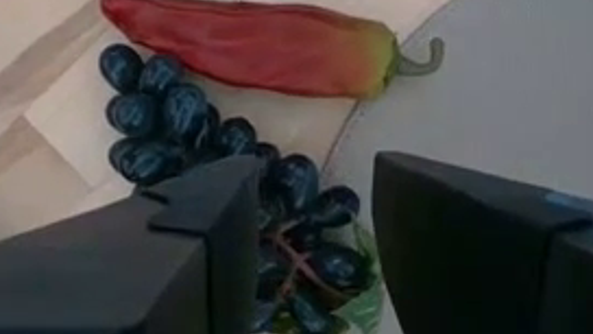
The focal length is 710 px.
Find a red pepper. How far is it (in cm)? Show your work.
Location: (288, 49)
Edge pixels: (124, 34), (439, 62)
Apparent size = sqrt((439 - 124)**2 + (62 - 34)**2) = 316 px
Actual size ~ 14.1 cm
Depth = focal length * actual size / apparent size = 710 * 14.1 / 316 = 31.7 cm
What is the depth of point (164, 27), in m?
0.293
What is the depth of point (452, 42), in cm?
32.1
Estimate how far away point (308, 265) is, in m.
0.285
